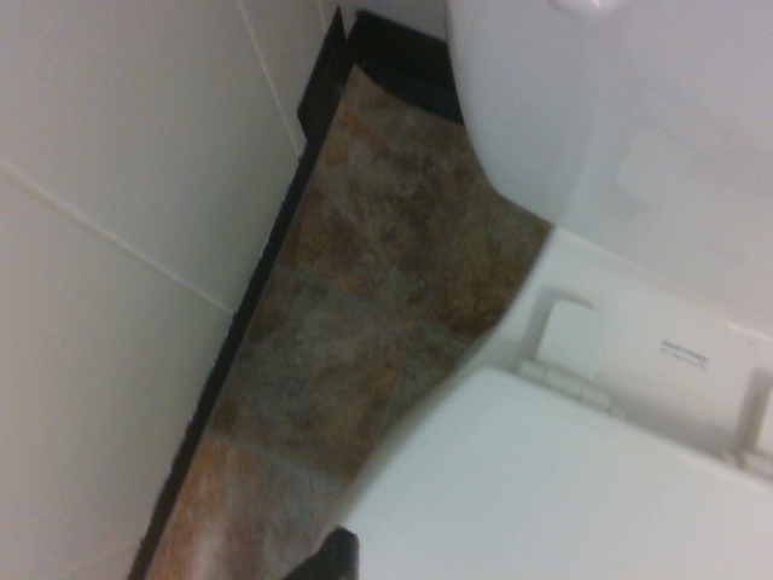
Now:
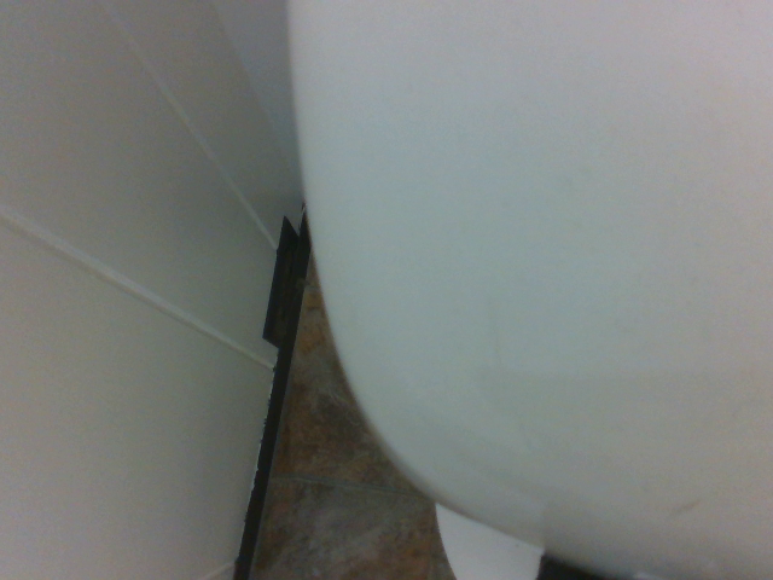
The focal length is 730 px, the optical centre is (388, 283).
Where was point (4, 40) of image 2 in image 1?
out of view
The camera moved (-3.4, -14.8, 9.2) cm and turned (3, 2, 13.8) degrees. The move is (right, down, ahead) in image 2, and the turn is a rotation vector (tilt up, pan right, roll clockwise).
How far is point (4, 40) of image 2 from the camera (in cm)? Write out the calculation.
Match in image 1: out of view, so can't triangulate
Estimated depth ≈ 31.2 cm
